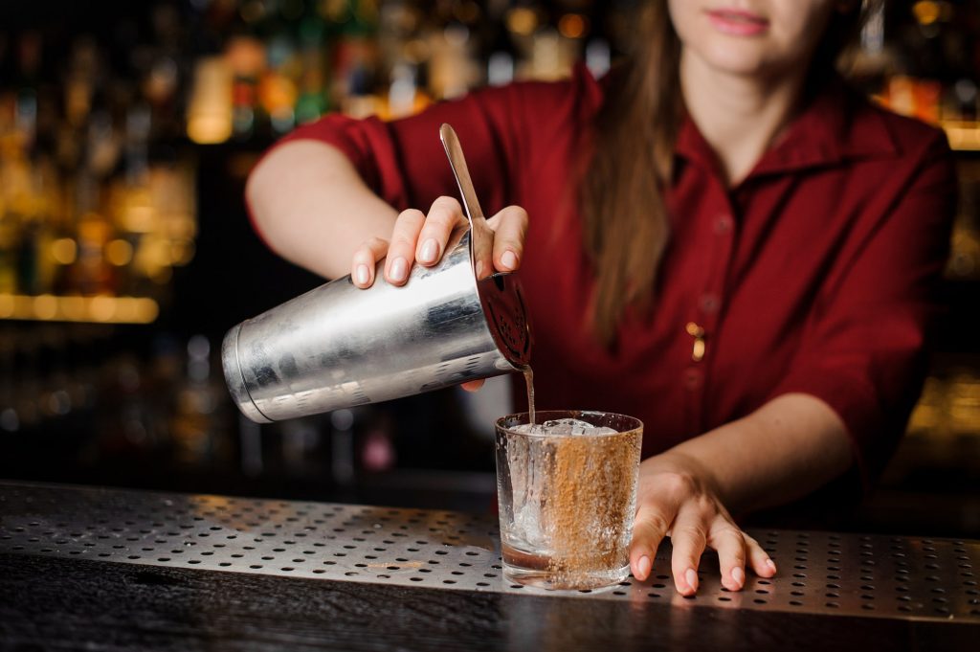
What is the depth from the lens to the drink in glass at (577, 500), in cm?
98.4
